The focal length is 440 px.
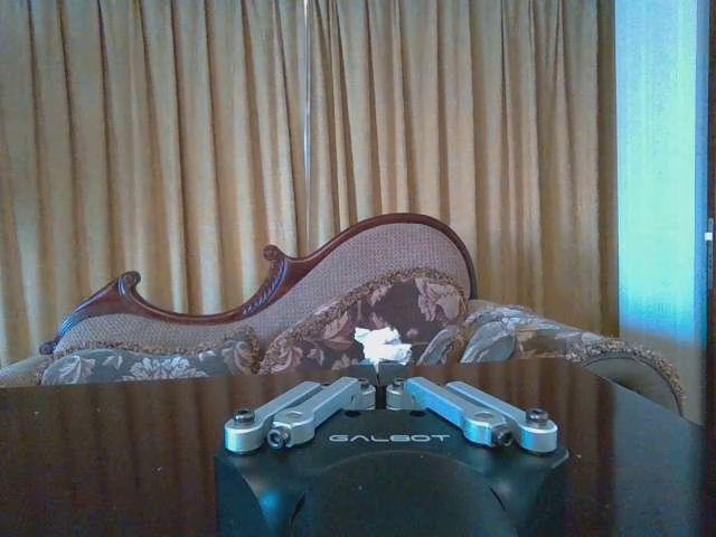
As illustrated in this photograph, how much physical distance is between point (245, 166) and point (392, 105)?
0.819 meters

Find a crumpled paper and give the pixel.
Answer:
(382, 344)

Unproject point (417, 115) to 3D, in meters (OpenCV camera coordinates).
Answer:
(0.340, -0.818, 2.295)

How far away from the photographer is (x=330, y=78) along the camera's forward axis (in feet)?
7.307

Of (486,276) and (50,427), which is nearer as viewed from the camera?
(50,427)

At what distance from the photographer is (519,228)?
93.88 inches

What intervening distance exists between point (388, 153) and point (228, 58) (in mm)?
933

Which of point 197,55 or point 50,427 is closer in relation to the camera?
point 50,427

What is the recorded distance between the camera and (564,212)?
237.6 cm

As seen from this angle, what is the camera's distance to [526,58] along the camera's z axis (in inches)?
90.84

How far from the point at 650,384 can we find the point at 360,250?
1050 millimetres

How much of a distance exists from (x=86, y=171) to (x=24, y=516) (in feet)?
7.477

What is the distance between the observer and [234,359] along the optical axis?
149.3 centimetres

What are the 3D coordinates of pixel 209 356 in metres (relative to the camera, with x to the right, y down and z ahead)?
(-0.489, 0.290, 1.491)

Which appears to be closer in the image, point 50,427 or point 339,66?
point 50,427

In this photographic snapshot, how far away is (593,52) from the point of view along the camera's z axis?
7.583ft

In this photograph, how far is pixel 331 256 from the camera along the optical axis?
5.716 ft

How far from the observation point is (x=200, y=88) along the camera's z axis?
7.114 ft
